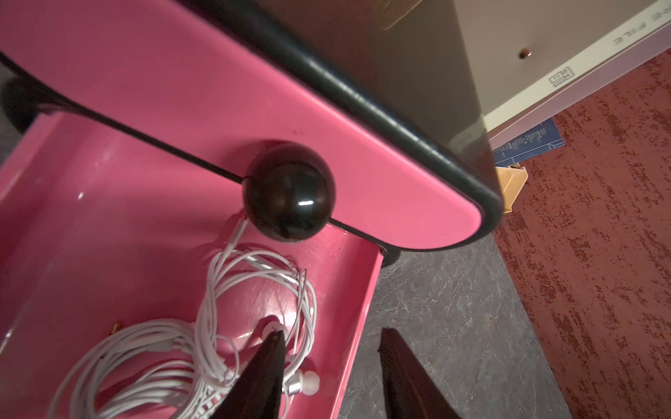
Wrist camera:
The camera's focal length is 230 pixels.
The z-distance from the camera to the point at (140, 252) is 12.1 cm.
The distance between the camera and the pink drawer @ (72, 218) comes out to 10.8 cm.
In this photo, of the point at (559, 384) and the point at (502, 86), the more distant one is the point at (559, 384).
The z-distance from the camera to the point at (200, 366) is 12.2 cm.
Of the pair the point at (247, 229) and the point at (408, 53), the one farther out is the point at (247, 229).
